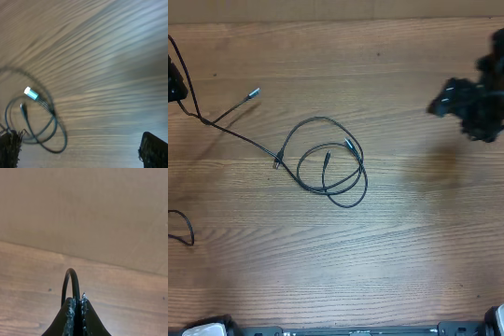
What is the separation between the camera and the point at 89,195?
1.335 feet

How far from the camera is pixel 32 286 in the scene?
462 millimetres

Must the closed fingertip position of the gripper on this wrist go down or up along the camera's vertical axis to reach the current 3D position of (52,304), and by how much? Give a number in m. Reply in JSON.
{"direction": "down", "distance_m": 0.120}

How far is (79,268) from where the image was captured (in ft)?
1.801

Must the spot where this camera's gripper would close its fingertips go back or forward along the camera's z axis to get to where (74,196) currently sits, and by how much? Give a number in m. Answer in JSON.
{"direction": "forward", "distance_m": 0.316}

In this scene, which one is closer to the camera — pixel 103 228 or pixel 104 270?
pixel 103 228

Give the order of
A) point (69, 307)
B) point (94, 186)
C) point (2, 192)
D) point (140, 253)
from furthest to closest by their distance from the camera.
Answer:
point (140, 253) → point (2, 192) → point (94, 186) → point (69, 307)

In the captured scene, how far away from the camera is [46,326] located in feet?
1.312

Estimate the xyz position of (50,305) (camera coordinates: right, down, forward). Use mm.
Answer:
(-97, 155, 438)

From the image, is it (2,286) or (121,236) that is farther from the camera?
(121,236)

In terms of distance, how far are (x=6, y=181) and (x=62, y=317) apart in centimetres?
43.7

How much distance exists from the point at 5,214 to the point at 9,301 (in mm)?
262

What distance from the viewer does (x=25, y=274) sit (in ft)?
1.581

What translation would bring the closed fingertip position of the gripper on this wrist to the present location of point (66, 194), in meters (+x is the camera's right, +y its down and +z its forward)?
(-0.044, -0.189, 0.314)

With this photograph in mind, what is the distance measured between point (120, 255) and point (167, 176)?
0.284 metres

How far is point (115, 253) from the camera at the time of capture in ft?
1.815

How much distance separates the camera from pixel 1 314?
0.391 meters

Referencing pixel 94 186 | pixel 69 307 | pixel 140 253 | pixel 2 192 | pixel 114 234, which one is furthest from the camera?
pixel 140 253

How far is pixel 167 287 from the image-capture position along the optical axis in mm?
588

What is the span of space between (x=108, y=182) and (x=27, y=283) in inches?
14.48

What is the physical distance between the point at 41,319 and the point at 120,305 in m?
0.247

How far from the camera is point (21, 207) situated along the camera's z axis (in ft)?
1.463

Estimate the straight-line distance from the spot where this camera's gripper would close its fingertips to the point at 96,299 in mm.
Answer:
410

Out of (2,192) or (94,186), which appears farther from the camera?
(2,192)

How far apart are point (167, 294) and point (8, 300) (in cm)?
54.3

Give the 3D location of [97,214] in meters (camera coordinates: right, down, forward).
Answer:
(0.039, -0.110, 0.445)

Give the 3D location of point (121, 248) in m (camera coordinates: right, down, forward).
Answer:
(0.129, -0.012, 0.534)
